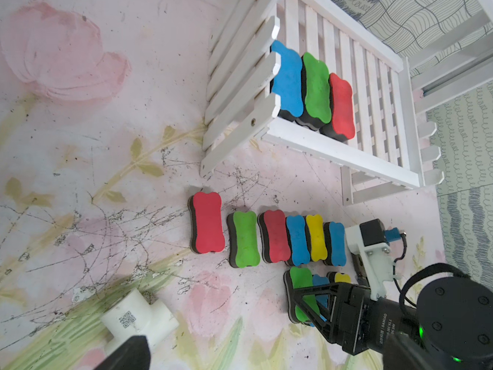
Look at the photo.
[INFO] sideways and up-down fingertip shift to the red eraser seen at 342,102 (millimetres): 84 to the right, then 60 up
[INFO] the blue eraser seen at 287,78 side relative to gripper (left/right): right
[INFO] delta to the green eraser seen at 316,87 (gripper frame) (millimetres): 52 to the right, then 75 up, then 224 forward
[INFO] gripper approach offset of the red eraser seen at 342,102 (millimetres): 237
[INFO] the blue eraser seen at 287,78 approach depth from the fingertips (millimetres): 206
